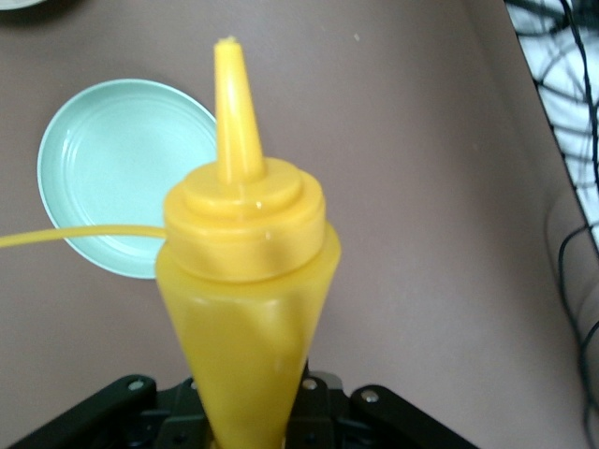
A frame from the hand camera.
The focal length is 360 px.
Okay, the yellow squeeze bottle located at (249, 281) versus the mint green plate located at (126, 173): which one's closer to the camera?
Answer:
yellow squeeze bottle
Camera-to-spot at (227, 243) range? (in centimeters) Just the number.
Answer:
7.0
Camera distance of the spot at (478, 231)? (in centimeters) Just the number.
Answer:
42.7
